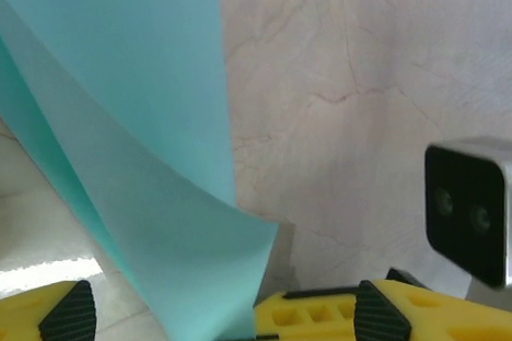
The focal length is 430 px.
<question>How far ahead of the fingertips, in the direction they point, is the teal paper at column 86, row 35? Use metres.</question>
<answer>0.038 metres</answer>
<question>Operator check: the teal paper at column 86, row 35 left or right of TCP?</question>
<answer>Left</answer>
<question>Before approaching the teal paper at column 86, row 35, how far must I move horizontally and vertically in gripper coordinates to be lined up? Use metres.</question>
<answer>Left: 0.034 metres; up: 0.049 metres</answer>
